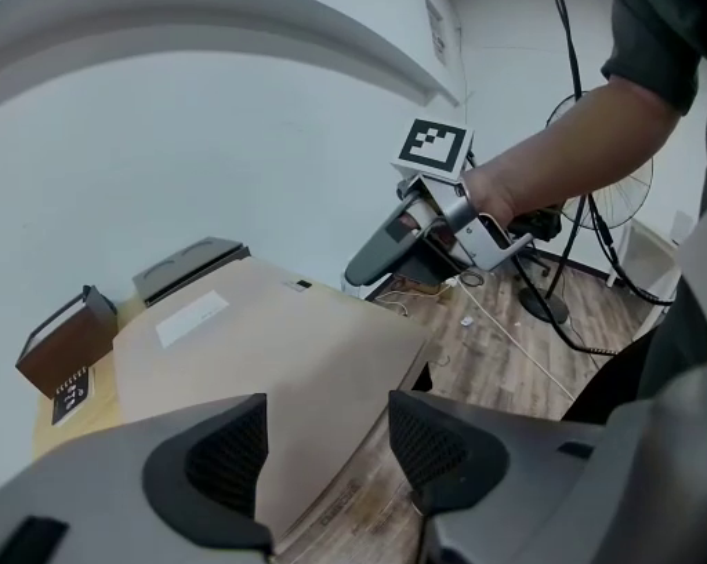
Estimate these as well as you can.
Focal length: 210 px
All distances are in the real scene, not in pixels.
- Euclidean the spot at <493, 222>–the spot at <272, 275>: 0.280 m
- the spot at <195, 459> distance to camera: 0.035 m
- depth reading for the spot at <194, 288>: 0.256 m
